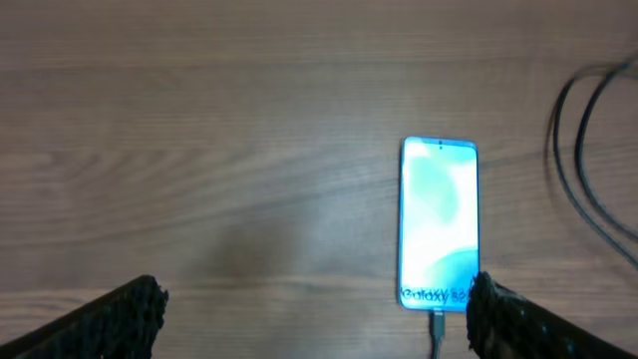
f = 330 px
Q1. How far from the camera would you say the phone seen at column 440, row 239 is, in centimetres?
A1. Approx. 29.9 centimetres

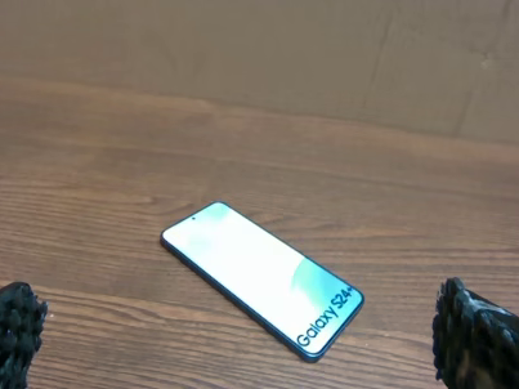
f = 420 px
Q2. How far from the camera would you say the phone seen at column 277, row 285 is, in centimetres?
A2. Approx. 31.5 centimetres

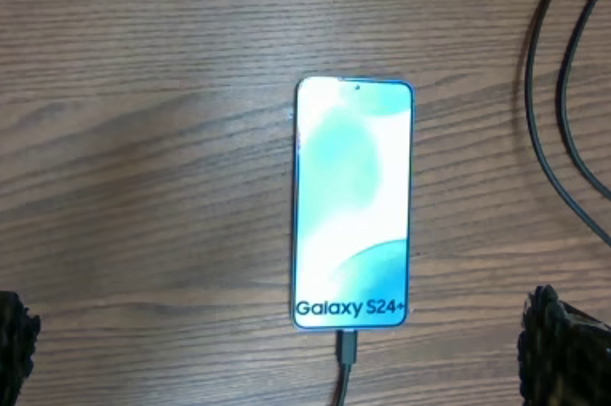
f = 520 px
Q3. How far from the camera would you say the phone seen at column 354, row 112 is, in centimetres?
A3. Approx. 32.8 centimetres

